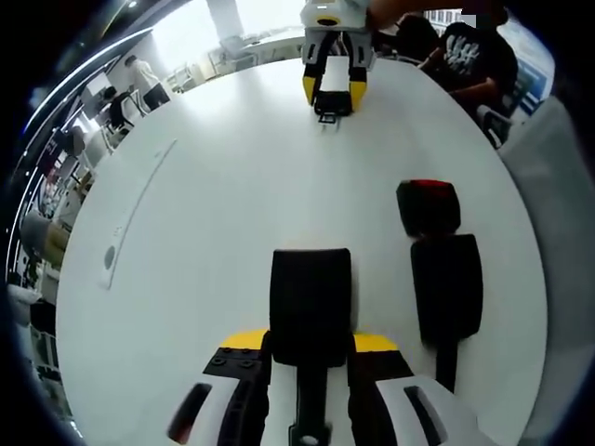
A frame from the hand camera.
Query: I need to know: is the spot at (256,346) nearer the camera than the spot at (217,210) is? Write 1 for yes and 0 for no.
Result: 1
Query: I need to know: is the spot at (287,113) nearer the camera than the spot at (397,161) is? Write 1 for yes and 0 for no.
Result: 0
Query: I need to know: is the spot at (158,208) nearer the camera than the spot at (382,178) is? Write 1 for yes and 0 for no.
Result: 0
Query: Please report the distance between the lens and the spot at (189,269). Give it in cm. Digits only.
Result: 16.9
